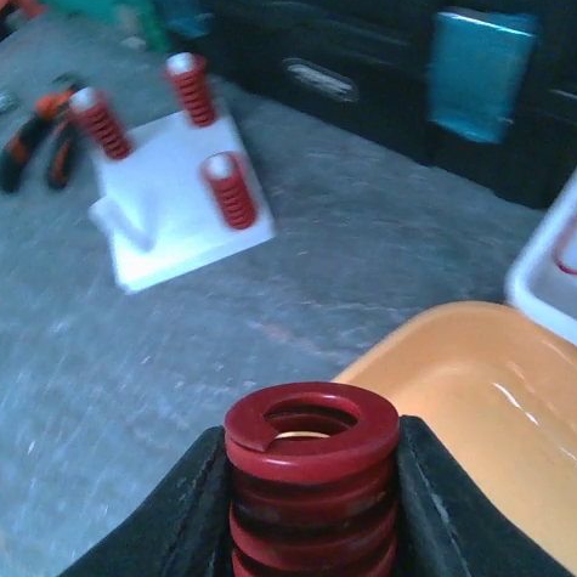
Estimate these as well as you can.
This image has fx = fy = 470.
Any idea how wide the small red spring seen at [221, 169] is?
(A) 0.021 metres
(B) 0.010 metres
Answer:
(A) 0.021 metres
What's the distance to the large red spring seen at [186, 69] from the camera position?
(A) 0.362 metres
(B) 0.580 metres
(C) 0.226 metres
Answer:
(A) 0.362 metres
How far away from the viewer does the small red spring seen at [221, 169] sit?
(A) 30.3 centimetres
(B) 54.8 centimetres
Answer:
(A) 30.3 centimetres
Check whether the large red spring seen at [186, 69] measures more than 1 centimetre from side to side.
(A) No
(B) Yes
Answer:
(B) Yes
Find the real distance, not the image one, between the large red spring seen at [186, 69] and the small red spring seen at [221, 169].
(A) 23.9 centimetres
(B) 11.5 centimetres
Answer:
(B) 11.5 centimetres
